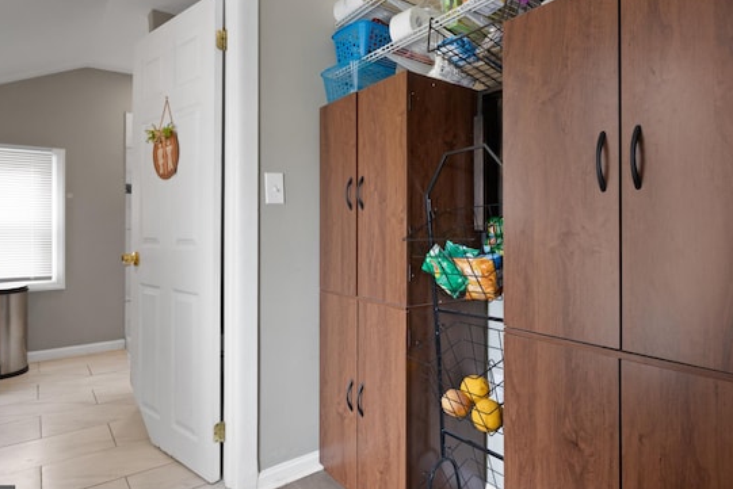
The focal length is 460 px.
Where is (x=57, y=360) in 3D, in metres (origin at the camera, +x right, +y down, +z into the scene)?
(-2.60, 0.98, 3.87)

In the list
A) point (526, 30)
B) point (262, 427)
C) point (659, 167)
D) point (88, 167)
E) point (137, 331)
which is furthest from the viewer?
point (88, 167)

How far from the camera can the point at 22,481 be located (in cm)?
202

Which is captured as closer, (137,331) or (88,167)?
(137,331)

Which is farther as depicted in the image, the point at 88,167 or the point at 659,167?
the point at 88,167

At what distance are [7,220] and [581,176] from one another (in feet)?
14.7

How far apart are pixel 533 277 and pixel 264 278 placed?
1.14 metres

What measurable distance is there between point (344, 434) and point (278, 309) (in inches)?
22.8

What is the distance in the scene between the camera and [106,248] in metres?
4.18

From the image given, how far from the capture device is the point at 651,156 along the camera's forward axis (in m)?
0.97

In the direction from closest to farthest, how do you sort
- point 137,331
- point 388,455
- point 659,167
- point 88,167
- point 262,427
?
point 659,167, point 388,455, point 262,427, point 137,331, point 88,167

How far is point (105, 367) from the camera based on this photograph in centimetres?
370

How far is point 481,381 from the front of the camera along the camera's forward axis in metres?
1.51

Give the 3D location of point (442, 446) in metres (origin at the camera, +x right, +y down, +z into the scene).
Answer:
(0.25, 0.67, 1.58)

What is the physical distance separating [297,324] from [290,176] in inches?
25.6

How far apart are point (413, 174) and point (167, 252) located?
130cm

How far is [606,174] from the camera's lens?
3.44 ft

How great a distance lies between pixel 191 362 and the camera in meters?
2.08

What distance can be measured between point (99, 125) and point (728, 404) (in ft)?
15.3

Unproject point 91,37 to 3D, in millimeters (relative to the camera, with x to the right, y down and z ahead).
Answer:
(-2040, -1537, 3321)

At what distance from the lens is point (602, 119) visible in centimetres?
105

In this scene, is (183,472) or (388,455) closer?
(388,455)

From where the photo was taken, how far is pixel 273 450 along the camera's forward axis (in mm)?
1996
